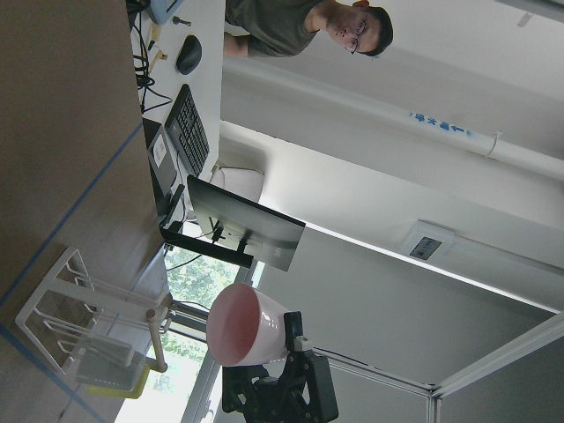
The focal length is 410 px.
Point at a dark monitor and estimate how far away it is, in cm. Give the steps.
Pixel: (245, 226)
Edge pixels: (192, 204), (295, 247)
Span in the image = √((295 − 192)² + (247 − 204)²) = 112 px
Real span ≈ 31.3 cm
Distance = focal length × real span ÷ span in the image = 410 × 31.3 ÷ 112 = 114.6 cm
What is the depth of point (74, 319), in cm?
73.8
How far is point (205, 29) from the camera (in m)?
1.180
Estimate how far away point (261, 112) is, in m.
2.446
